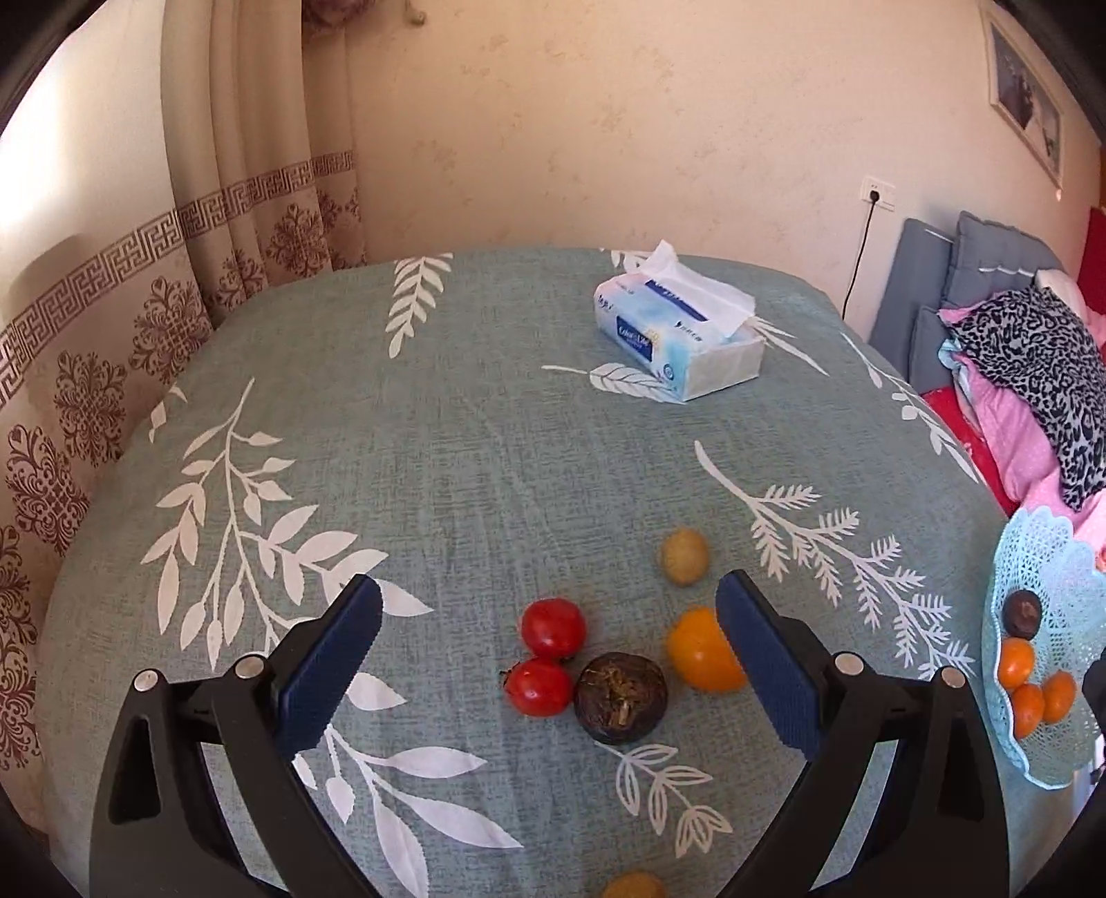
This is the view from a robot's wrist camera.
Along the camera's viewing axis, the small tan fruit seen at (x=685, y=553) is 0.196 m out.
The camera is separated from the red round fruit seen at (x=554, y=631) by 0.168 m.
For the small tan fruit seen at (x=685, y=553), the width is 0.027 m.
